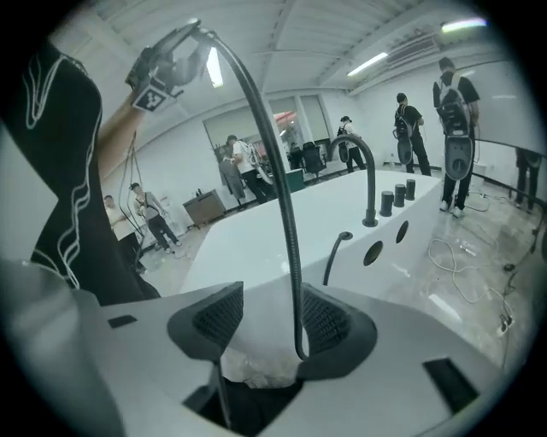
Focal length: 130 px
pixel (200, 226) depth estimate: 3.13 meters
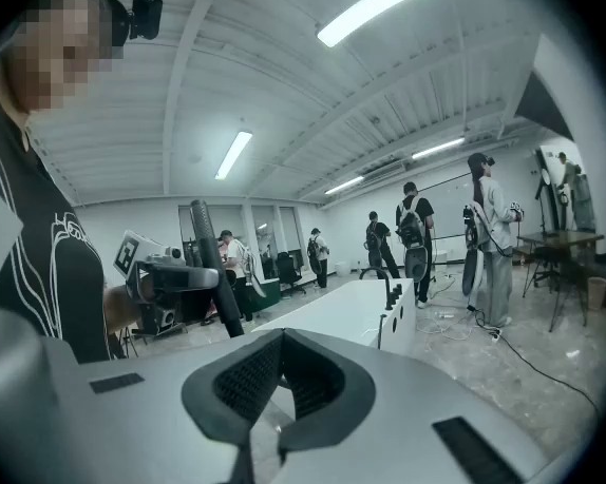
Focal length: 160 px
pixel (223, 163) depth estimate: 2.04 meters
